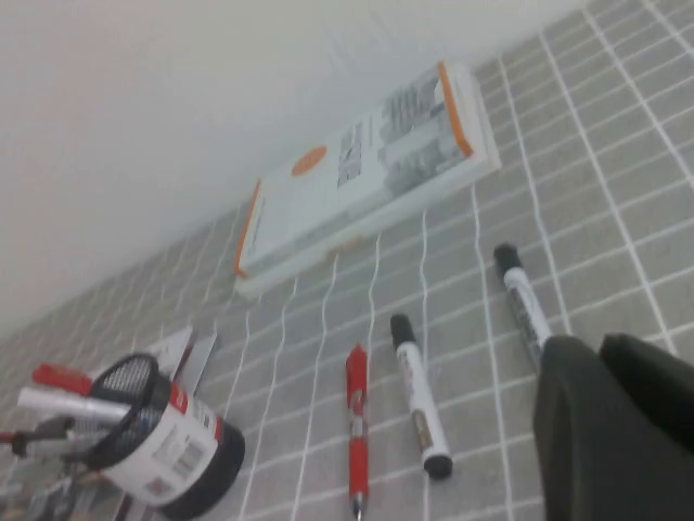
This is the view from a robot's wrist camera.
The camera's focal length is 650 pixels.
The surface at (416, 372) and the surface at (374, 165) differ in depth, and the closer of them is the surface at (416, 372).
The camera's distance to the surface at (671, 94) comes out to 48 cm.
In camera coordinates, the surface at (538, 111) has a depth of 58 cm.
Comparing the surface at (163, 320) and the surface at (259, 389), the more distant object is the surface at (163, 320).
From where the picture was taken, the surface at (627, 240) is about 40 cm away.
